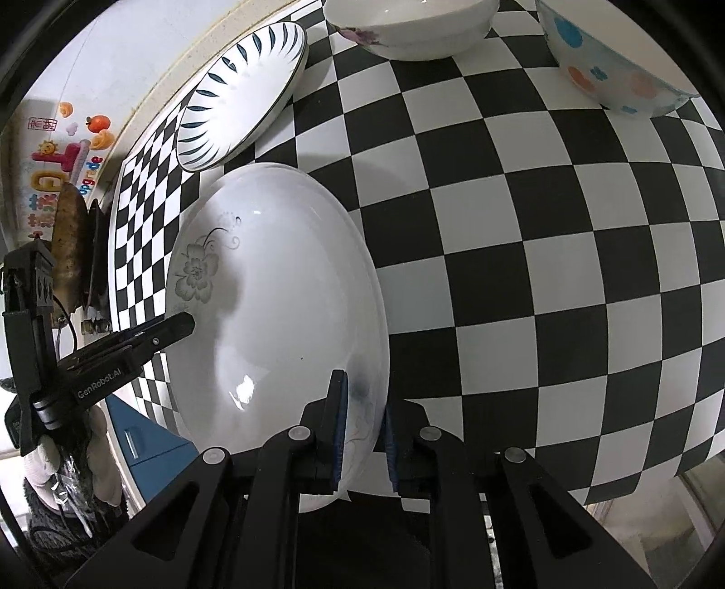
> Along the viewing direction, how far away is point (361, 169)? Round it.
About 15 centimeters from the camera.
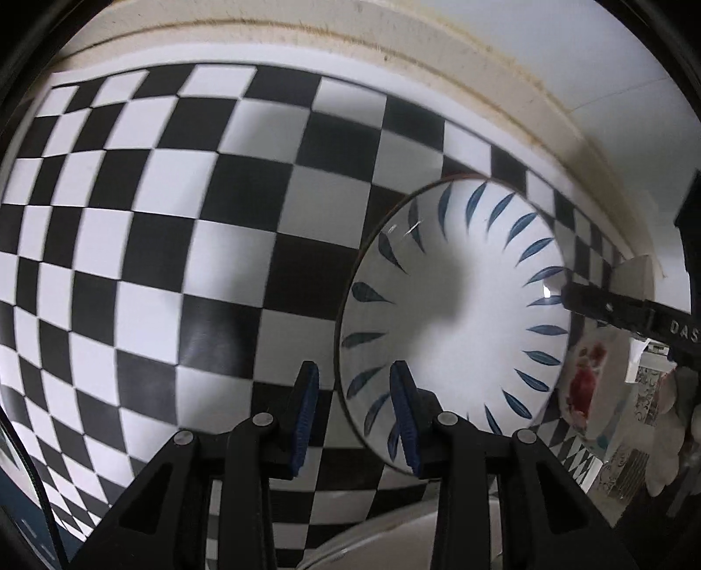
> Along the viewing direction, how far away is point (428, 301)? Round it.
About 15 centimeters from the camera.
